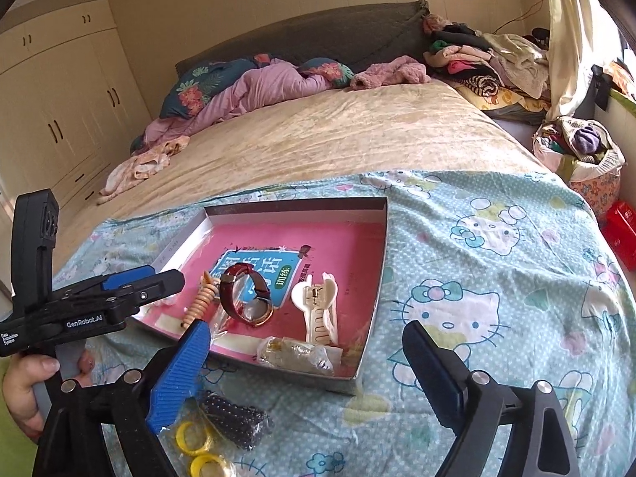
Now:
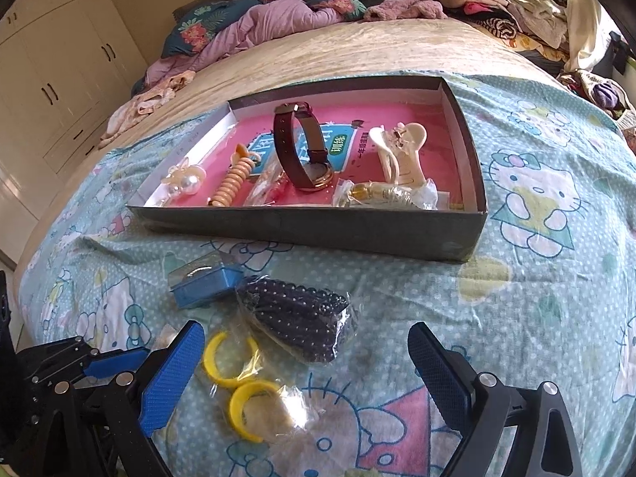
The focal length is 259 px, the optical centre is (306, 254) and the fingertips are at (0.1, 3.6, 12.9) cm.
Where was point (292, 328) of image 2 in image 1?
[228, 428]
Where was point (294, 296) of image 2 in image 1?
[229, 410]
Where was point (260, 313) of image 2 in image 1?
[209, 417]
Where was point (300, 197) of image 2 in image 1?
[246, 329]
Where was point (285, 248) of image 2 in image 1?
[232, 369]
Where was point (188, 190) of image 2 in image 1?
[168, 302]
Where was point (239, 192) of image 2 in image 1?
[205, 314]
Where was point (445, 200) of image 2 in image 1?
[338, 356]
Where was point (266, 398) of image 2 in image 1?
[214, 465]
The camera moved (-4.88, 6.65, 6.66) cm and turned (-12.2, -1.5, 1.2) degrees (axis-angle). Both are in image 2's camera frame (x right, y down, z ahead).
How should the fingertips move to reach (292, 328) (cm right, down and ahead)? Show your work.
Match in image 1: (228, 428)
Lens distortion: too large to triangulate
Estimated depth: about 12.9 cm
Right of the camera = (x - centre x) * depth / focal length = (292 - 306) * 12.9 / 259 = -0.7 cm
Down from the camera = (y - centre y) * depth / focal length = (328 - 254) * 12.9 / 259 = 3.7 cm
Offset = (right, down, depth) - fingertips = (-0.7, 3.7, 12.9) - (0.1, 3.6, 12.9) = (-0.8, 0.1, 0.0) cm
Would closing now pinch that exact spot? yes
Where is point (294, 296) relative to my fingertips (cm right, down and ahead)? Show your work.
Match in image 1: (229, 410)
Lens distortion: too large to triangulate
Estimated depth: about 13.4 cm
Right of the camera = (x - centre x) * depth / focal length = (294 - 306) * 13.4 / 259 = -0.6 cm
Down from the camera = (y - centre y) * depth / focal length = (296 - 254) * 13.4 / 259 = 2.2 cm
Offset = (right, down, depth) - fingertips = (-0.6, 2.2, 13.4) - (0.1, 3.6, 12.9) = (-0.7, -1.4, 0.5) cm
Would closing now pinch that exact spot? maybe
